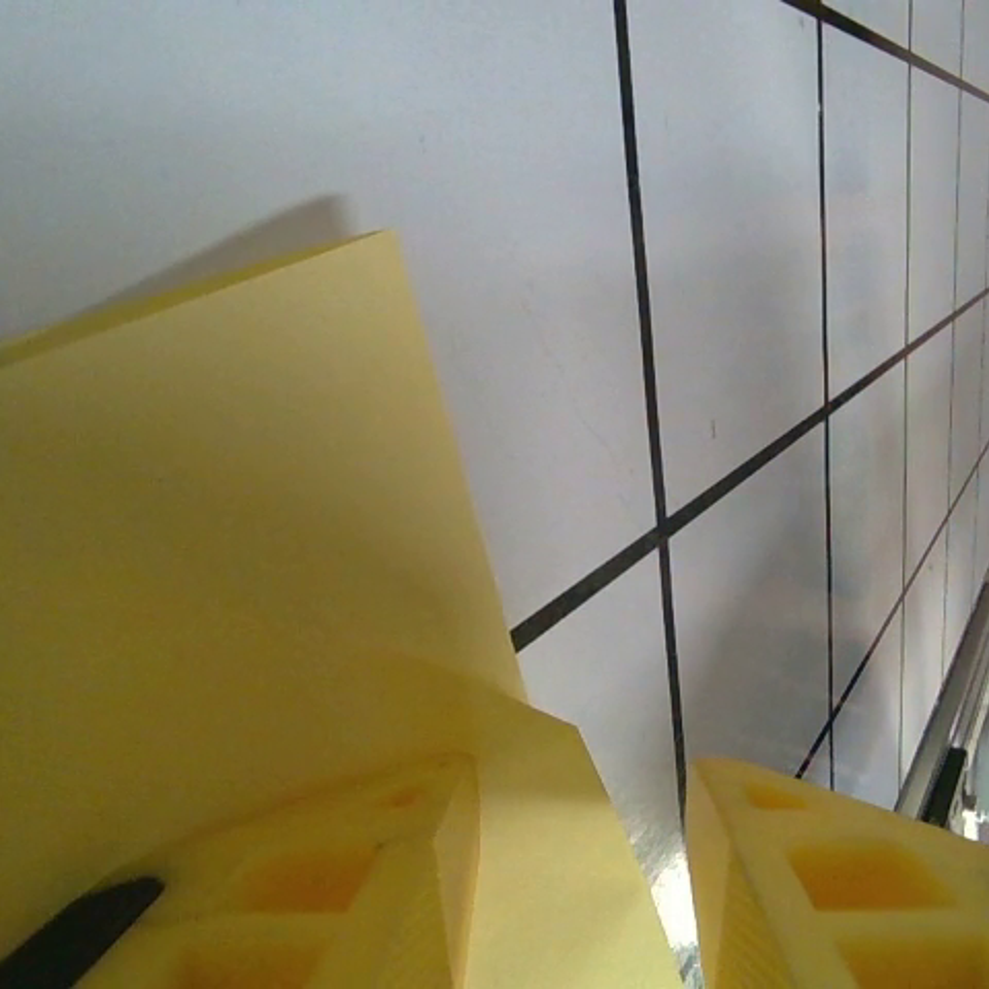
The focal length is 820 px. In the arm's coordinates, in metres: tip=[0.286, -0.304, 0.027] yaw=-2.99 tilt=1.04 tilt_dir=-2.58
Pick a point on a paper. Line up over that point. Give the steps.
Paper: at (178, 577)
Where the gripper would land: (468, 763)
Offset right in the image ≈ -0.035 m
Offset up in the image ≈ 0.030 m
Image right, in the arm's axes = (cos(yaw), sin(yaw)) = (cos(-2.99), sin(-2.99)) = (-0.989, -0.151)
Image up, in the arm's axes = (-sin(yaw), cos(yaw)) = (0.151, -0.989)
Move = offset right · image right + offset up · image up = -0.035 · (-0.989, -0.151) + 0.030 · (0.151, -0.989) = (0.039, -0.024) m
Goal = tip + move = (0.286, -0.304) + (0.039, -0.024) = (0.325, -0.328) m
Length of the move = √(0.039² + (-0.024)²) = 0.046 m
Lined up to begin with (within 0.02 m)? 0.046 ≥ 0.02, so no
